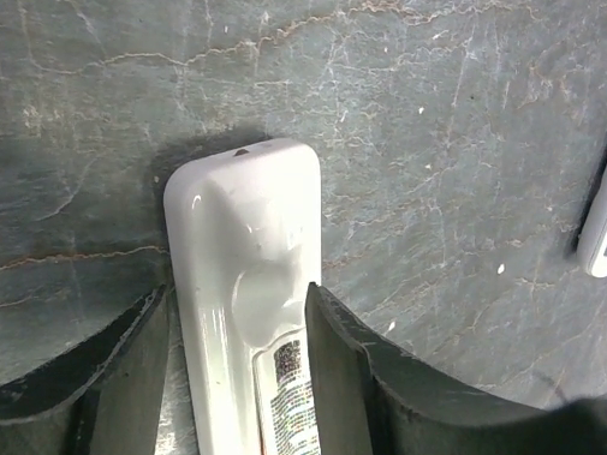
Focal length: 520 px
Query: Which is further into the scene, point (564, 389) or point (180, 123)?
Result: Comparing point (180, 123) and point (564, 389), the more distant object is point (564, 389).
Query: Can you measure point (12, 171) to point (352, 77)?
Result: As the crow flies, point (12, 171) to point (352, 77) is 11.3 centimeters.
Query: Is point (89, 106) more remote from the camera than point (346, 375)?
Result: yes
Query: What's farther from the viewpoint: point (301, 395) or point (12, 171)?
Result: Of the two, point (301, 395) and point (12, 171), the farther is point (301, 395).
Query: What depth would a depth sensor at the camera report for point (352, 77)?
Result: In this image, the depth of point (352, 77) is roughly 17.8 centimeters.
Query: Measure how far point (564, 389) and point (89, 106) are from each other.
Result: Between point (564, 389) and point (89, 106), the distance is 48.5 centimeters.
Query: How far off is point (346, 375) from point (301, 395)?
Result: The 3D distance between point (301, 395) and point (346, 375) comes to 8.7 centimeters.
